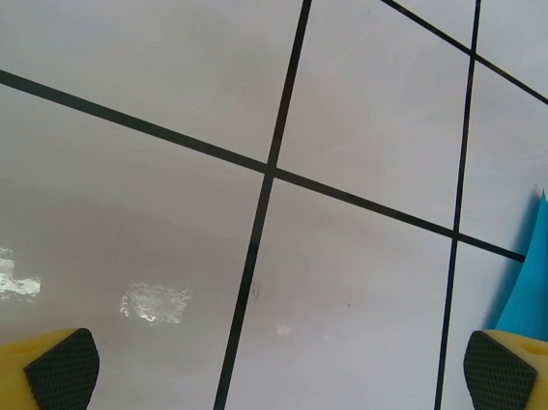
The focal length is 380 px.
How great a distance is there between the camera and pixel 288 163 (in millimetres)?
147

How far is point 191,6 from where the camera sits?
138 millimetres

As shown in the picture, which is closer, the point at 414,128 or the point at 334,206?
the point at 334,206

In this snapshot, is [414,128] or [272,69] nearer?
[272,69]

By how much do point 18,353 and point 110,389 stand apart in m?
0.04

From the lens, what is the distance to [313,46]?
159 millimetres

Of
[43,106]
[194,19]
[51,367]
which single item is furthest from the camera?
[194,19]

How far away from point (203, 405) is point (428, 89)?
6.64 inches

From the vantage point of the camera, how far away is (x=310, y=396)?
0.14 m

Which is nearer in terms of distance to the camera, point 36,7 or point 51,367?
point 51,367

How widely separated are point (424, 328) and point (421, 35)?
14.0cm

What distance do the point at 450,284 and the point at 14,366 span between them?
0.17 metres

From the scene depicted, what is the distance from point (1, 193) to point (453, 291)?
0.591 feet

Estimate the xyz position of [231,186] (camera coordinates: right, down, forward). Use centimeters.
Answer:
(-1.5, -0.6, 13.6)

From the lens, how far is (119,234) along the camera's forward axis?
118mm

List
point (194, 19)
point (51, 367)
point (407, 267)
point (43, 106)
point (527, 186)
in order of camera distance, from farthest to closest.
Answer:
point (527, 186), point (407, 267), point (194, 19), point (43, 106), point (51, 367)

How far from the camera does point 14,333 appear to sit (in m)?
0.10

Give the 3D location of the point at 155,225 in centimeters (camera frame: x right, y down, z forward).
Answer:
(-3.8, 0.7, 12.3)

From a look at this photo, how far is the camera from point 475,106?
199 mm

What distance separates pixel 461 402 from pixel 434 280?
5.7 cm

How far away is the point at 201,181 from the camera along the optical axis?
131 mm

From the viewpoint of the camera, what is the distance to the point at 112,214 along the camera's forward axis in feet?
0.39

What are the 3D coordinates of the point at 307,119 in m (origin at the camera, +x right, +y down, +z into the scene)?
(0.014, -0.034, 0.153)
